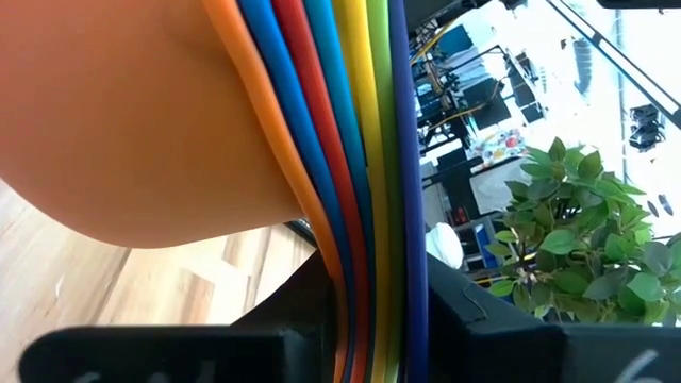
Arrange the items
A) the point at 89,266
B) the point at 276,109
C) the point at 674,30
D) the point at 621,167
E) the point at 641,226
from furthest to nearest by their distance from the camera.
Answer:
the point at 621,167, the point at 674,30, the point at 641,226, the point at 89,266, the point at 276,109

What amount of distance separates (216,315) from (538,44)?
4.420 m

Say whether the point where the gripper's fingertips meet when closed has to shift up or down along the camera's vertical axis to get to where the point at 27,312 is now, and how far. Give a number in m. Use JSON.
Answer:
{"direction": "down", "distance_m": 0.059}

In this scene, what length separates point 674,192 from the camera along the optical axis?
310.1cm

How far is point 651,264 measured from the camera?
1.043 feet

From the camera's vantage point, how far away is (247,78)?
0.201ft

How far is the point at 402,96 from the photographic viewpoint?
0.201 feet

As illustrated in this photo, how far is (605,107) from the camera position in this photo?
11.270 feet

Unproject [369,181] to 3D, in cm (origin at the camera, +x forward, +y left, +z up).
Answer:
(6.7, -0.6, 0.3)

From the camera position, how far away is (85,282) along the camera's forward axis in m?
0.258

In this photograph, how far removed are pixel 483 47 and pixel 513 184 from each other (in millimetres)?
4196

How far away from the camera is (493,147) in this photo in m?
3.939

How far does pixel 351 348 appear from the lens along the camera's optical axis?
3.14 inches

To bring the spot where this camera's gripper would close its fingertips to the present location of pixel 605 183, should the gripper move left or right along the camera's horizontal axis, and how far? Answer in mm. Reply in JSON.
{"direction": "right", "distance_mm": 267}

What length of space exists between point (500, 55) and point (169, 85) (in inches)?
178.30

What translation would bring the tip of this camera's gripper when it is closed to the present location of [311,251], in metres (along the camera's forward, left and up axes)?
(0.426, 0.052, -0.070)

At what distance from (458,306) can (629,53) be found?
3.699m

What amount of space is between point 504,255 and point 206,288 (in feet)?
1.189

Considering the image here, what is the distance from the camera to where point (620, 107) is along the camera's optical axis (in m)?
3.389

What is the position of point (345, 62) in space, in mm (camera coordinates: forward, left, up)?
(61, -1, 23)

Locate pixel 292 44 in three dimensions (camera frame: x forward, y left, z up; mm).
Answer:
(61, 8, 27)

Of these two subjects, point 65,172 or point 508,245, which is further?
point 508,245

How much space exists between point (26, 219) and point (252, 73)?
277 mm

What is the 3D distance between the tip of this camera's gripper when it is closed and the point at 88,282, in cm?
25.5

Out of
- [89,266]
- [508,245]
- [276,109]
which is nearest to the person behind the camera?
[276,109]

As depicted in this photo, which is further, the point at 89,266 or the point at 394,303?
the point at 89,266
